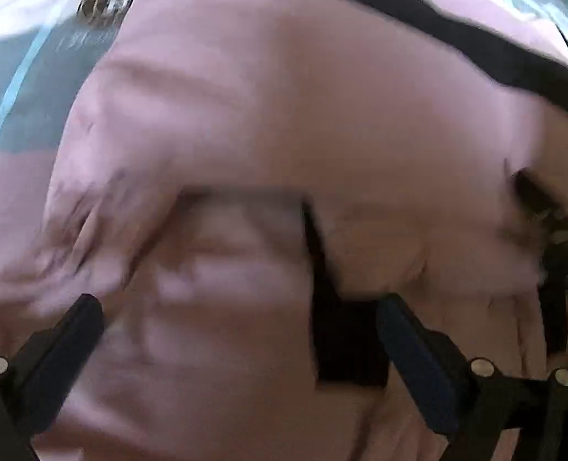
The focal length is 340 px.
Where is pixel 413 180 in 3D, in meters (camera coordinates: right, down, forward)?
(0.054, -0.020, 0.133)

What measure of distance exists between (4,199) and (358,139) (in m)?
0.21

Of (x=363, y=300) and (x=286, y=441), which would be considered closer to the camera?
(x=286, y=441)

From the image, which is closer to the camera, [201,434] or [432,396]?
[432,396]

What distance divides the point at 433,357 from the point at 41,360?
0.10m

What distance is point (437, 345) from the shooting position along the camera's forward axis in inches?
3.37

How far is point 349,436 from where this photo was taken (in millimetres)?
119

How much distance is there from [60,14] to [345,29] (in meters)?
0.29

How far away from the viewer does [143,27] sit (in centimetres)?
15.0

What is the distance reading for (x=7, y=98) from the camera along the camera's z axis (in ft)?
0.62

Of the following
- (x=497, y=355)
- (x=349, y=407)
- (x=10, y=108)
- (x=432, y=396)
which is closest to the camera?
(x=432, y=396)

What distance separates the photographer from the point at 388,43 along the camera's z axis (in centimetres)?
14.0

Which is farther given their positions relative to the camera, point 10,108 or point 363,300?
point 10,108

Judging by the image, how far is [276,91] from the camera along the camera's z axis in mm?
131

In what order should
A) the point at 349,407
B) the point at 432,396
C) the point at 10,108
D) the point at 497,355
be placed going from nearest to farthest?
the point at 432,396 → the point at 349,407 → the point at 497,355 → the point at 10,108

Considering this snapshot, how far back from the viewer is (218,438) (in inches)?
4.09

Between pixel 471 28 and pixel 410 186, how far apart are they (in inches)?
4.98

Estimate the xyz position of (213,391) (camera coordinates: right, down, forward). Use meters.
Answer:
(-0.024, 0.059, 0.113)

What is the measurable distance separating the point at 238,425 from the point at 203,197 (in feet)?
0.33

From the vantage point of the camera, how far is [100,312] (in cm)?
9.9

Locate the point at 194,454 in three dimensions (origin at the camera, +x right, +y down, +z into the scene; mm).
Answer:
(-28, 79, 98)

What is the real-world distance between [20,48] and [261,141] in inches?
10.85

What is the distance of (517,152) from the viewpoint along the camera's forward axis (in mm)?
151
